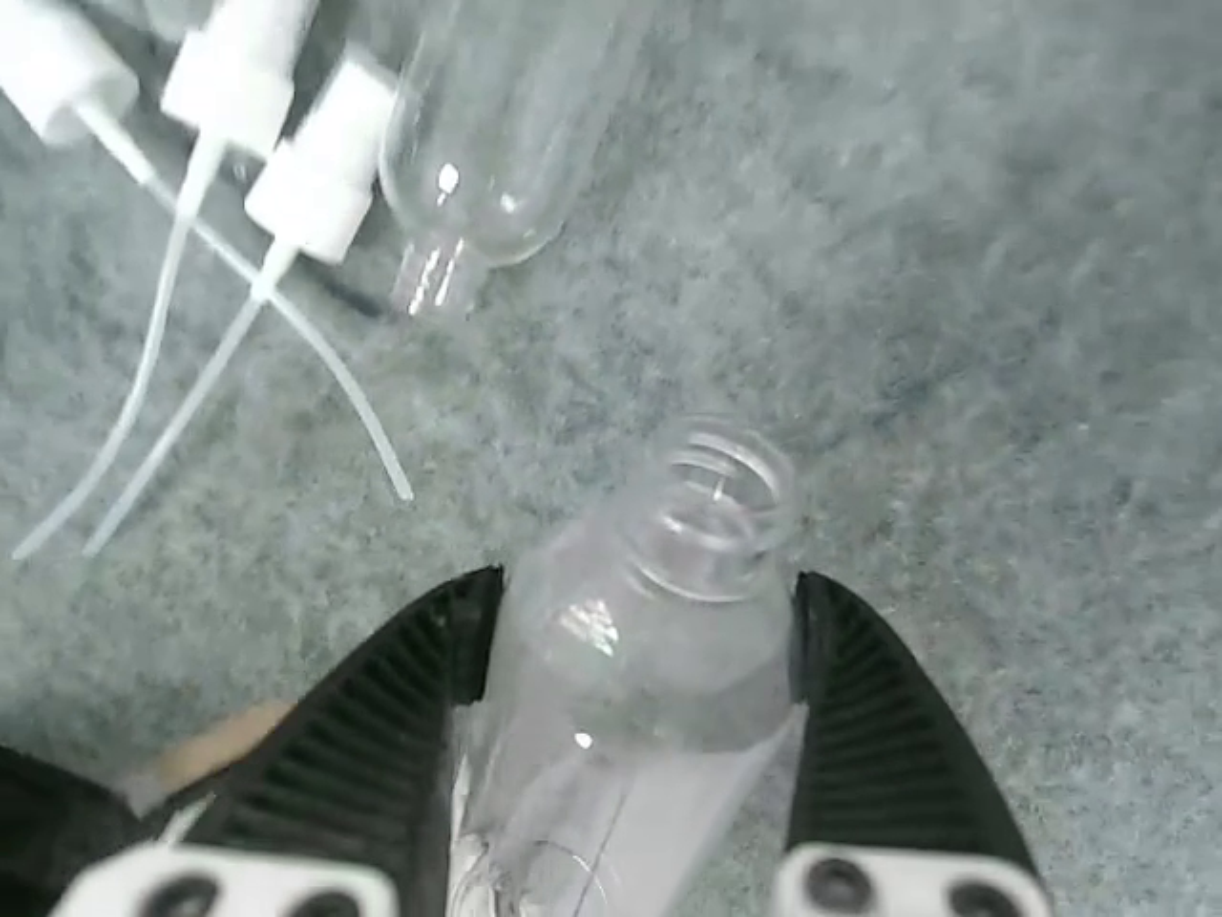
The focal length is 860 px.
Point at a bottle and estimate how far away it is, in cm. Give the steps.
Location: (510, 86)
Endpoints: (398, 98), (583, 180)
Apparent span = sqrt((583 - 398)^2 + (180 - 98)^2) = 202 px
Actual span: about 4.6 cm
Depth = focal length * actual span / apparent span = 860 * 4.6 / 202 = 19.6 cm
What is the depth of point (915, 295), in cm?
21.9
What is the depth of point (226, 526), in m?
0.233
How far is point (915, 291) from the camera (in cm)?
21.9
